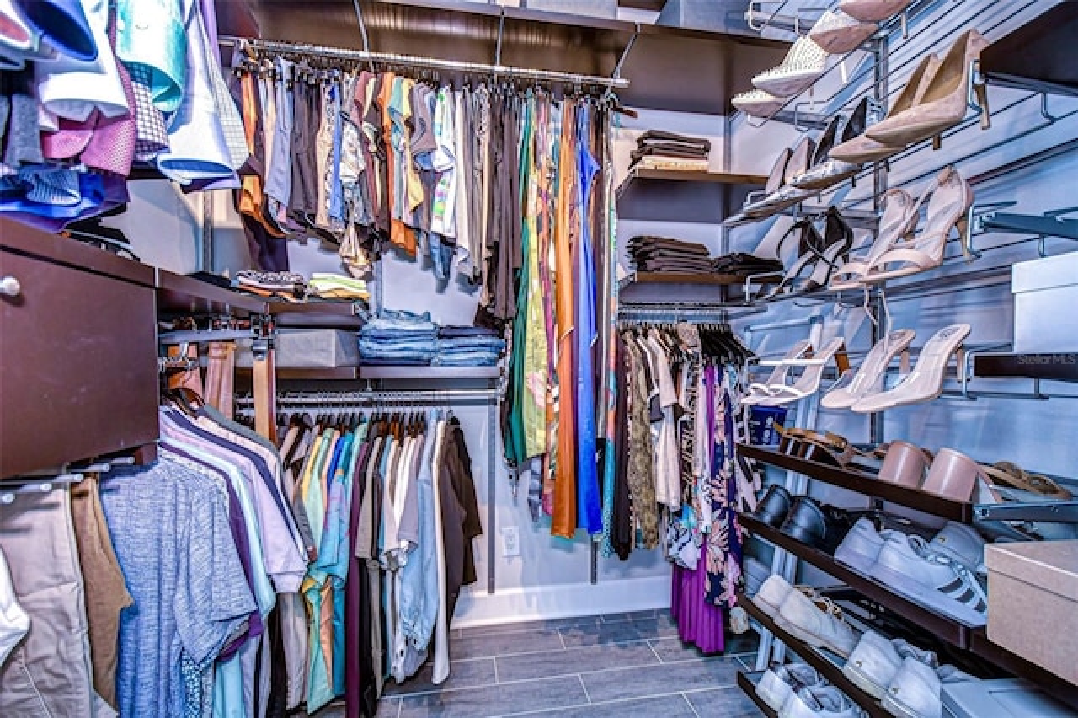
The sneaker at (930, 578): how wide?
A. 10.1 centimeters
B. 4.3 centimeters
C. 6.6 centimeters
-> A
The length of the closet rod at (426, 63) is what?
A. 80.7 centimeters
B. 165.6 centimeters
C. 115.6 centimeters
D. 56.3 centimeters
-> C
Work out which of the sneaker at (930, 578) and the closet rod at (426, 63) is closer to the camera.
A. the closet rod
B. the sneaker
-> B
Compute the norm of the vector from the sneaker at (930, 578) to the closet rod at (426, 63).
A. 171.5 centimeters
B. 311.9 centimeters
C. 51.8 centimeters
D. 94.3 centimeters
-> A
